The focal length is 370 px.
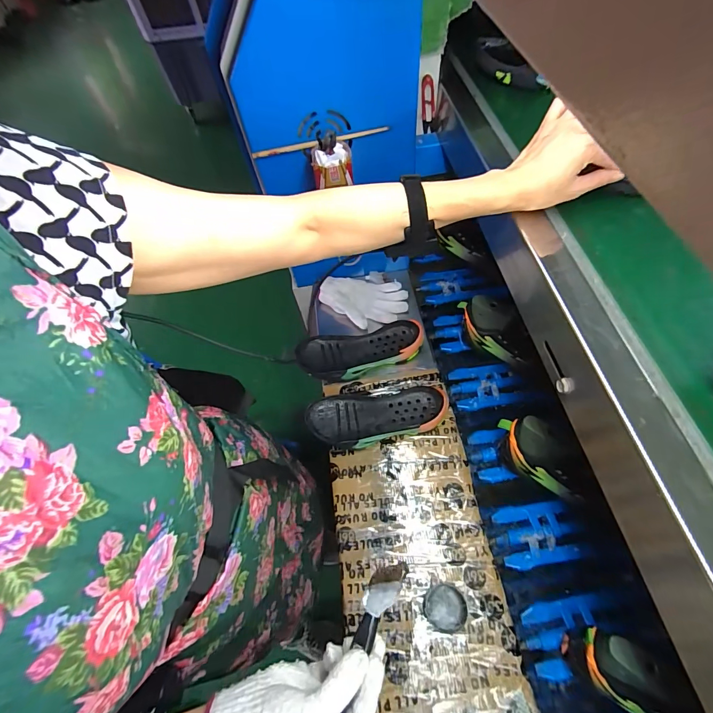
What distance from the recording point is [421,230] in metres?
0.441

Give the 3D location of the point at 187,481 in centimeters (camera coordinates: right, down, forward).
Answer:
(-12.0, 8.9, 26.6)

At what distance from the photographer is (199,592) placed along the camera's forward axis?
358 mm

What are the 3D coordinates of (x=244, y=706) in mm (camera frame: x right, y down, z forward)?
(-97, 304, 327)

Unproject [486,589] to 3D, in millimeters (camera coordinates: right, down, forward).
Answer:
(197, 351, 557)

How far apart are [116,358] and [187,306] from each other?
4.389ft

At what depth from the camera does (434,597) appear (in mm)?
554

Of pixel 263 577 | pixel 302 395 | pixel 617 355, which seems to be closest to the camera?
pixel 617 355

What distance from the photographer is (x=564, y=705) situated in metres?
0.656

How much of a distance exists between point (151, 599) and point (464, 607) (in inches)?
18.23

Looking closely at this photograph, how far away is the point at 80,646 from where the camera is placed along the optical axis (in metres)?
0.196

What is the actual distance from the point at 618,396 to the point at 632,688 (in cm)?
41.7

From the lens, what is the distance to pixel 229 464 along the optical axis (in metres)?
0.427

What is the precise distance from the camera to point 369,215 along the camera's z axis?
15.55 inches

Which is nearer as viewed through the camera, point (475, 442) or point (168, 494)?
point (168, 494)

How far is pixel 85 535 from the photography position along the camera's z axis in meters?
0.197

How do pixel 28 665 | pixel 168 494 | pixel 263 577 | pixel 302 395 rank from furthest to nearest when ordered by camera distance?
pixel 302 395 > pixel 263 577 > pixel 168 494 > pixel 28 665

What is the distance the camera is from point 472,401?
742 mm

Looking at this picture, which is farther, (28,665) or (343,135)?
(343,135)

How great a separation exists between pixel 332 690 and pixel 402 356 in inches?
20.35

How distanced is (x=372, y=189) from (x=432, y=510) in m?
0.502

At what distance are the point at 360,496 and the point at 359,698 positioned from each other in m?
0.315

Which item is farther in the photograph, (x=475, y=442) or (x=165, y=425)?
(x=475, y=442)
